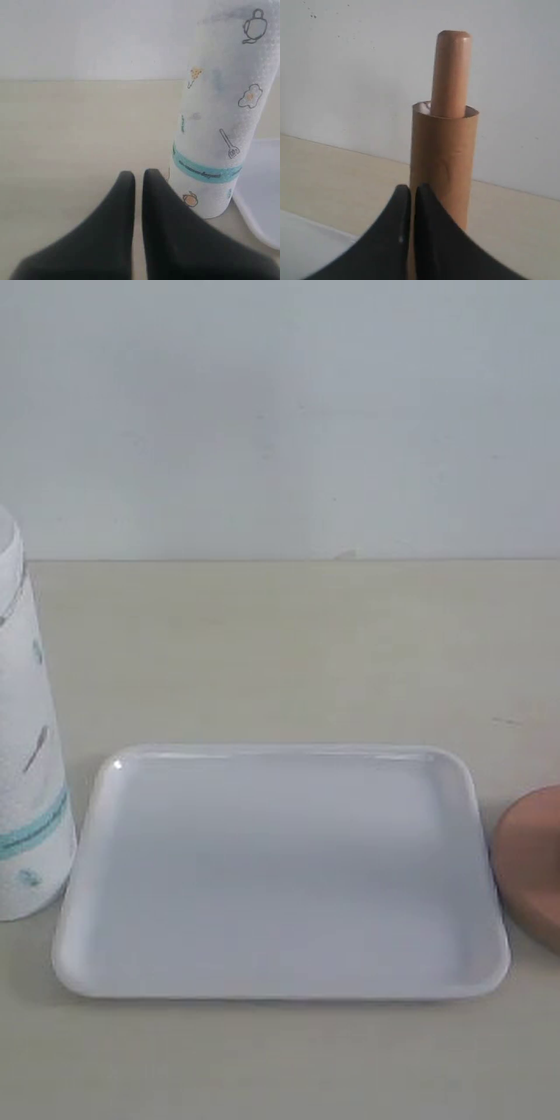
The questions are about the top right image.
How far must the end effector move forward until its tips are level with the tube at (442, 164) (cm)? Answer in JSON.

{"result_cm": 7.6}

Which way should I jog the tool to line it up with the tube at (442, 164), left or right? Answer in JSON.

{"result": "right"}

